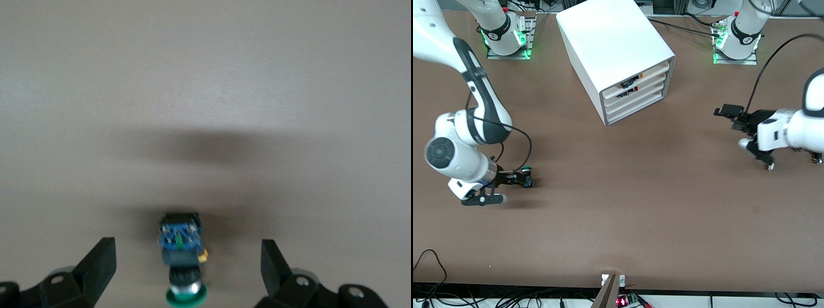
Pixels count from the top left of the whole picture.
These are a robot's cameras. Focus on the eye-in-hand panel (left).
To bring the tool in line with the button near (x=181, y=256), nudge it left.
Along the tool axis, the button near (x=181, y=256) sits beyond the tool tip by 5 centimeters.
